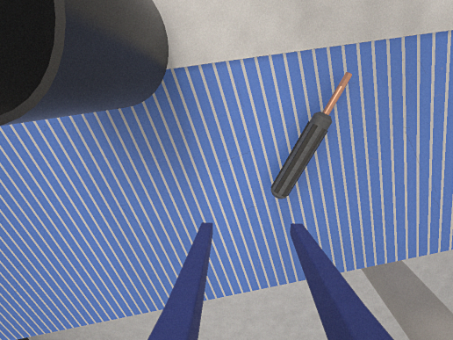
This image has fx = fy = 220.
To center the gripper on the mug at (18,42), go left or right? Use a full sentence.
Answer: The lateral correction needed for the mug at (18,42) is to the left.
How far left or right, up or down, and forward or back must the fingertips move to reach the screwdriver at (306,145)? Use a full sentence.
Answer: For the tool tip to get to the screwdriver at (306,145), move it 0.05 m right, 0.02 m up and 0.08 m forward.
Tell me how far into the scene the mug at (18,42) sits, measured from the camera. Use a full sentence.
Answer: The estimated depth of the mug at (18,42) from the camera is 0.14 m.
